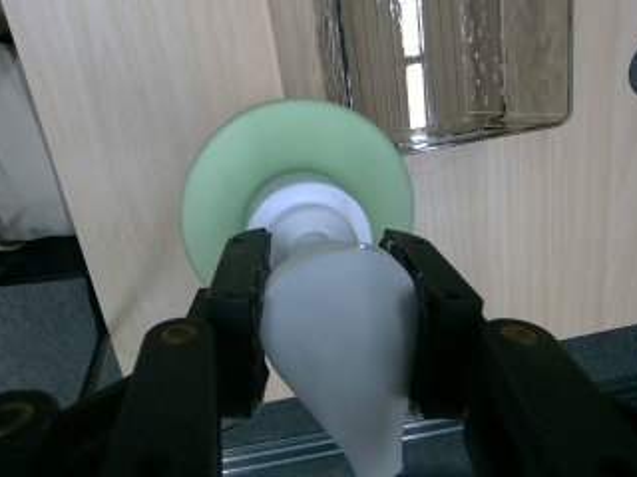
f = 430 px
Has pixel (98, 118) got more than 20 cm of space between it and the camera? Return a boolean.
True

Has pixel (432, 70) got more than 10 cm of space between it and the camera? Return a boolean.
True

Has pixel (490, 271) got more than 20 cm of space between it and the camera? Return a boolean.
True

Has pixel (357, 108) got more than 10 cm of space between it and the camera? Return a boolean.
True

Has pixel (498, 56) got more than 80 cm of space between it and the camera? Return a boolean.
False

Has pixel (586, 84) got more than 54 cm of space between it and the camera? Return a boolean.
False

